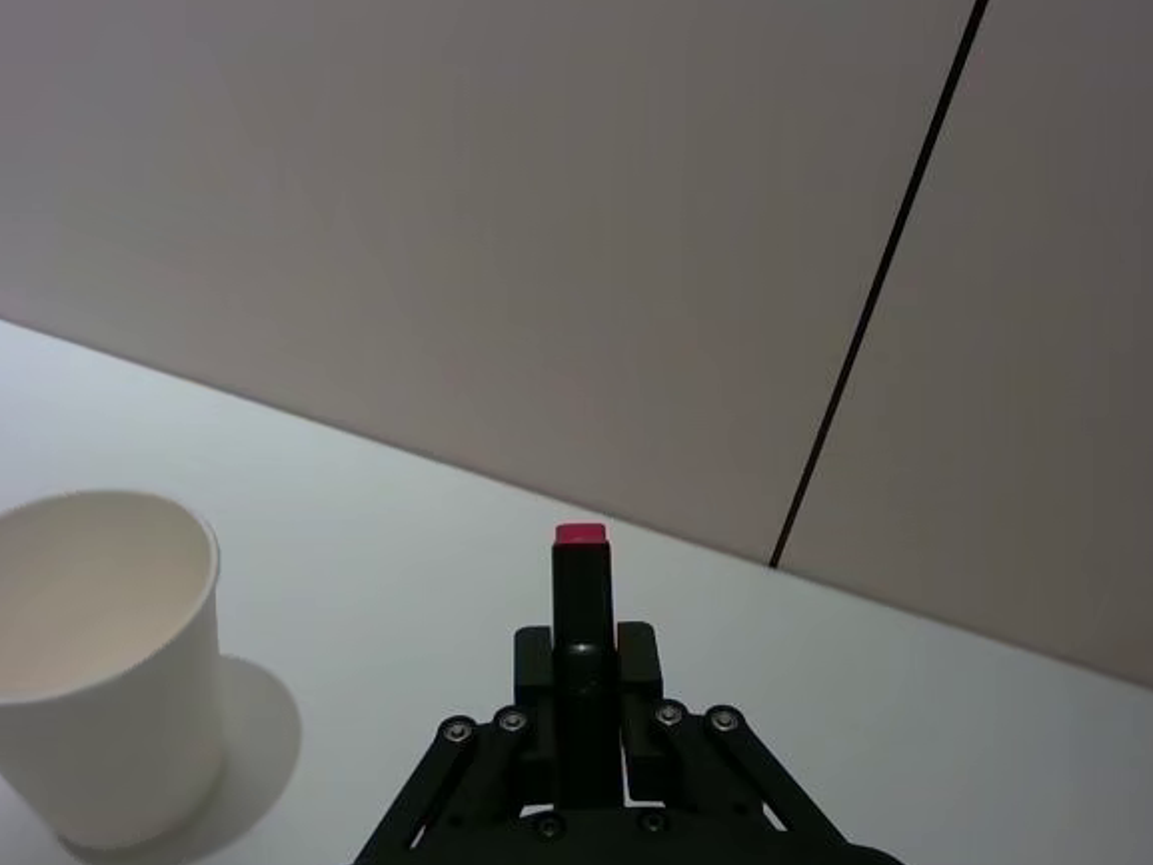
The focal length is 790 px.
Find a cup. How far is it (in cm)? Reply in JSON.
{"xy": [74, 636], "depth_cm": 30.2}
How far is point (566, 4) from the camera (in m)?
0.339
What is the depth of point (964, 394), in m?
0.374
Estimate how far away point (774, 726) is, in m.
0.379
